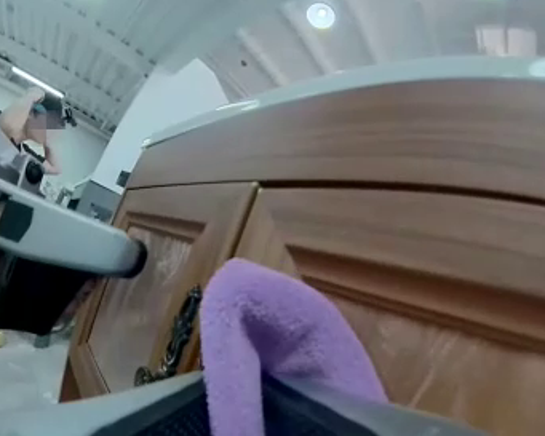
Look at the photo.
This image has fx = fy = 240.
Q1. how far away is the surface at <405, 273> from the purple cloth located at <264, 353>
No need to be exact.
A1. 64 millimetres.

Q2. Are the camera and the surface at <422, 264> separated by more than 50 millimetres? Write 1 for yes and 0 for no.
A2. 1

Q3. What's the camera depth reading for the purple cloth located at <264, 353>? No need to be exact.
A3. 83 millimetres.

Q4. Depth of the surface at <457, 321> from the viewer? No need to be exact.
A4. 73 millimetres.

